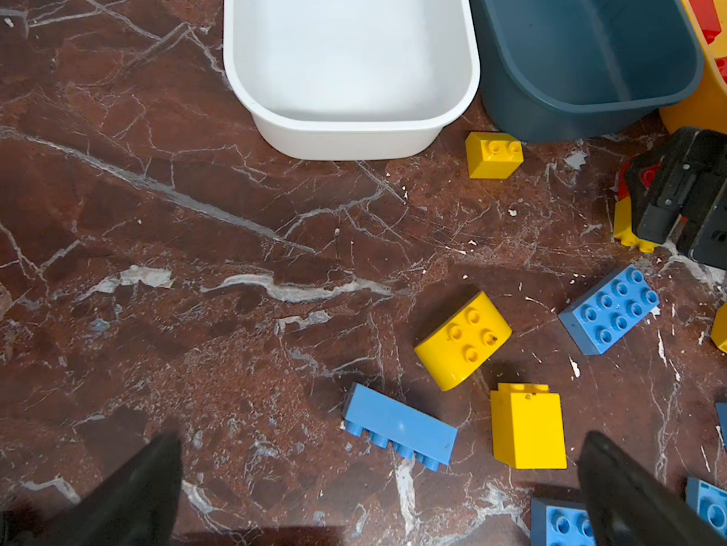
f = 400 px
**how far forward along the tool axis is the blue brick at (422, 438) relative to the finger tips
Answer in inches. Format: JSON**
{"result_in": 3.6}

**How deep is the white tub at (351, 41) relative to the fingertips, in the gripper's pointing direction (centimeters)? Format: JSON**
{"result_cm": 30.4}

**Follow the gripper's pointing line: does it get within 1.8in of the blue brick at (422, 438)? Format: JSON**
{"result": false}

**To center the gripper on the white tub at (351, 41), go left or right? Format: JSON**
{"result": "left"}

